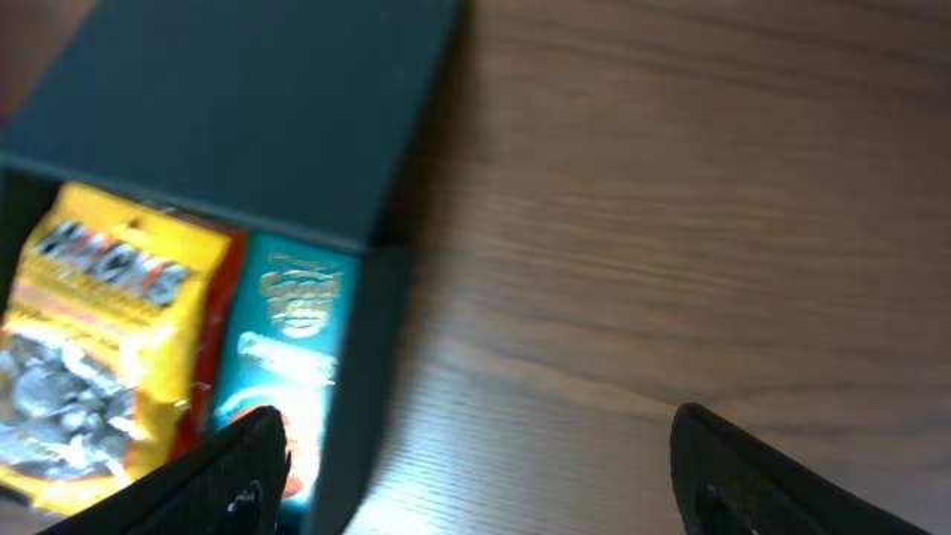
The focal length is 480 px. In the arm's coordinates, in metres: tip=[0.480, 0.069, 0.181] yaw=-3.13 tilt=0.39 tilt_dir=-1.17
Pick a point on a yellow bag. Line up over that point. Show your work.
Yellow bag: at (116, 266)
Where the gripper would land: (522, 304)
Error right in the image ≈ -0.202 m
Error up in the image ≈ 0.022 m
Image right, in the arm's axes = (cos(yaw), sin(yaw)) = (cos(-3.13), sin(-3.13)) = (-1.000, -0.012)
Image up, in the arm's axes = (-sin(yaw), cos(yaw)) = (0.012, -1.000)
Move = error right × image right + error up × image up = -0.202 × (-1.000, -0.012) + 0.022 × (0.012, -1.000) = (0.202, -0.020) m
Target = tip + move = (0.480, 0.069) + (0.202, -0.020) = (0.682, 0.049) m
Length of the move = √(0.202² + (-0.020)²) = 0.203 m
Lined up before moving (within 0.02 m)? 0.203 ≥ 0.02, so no
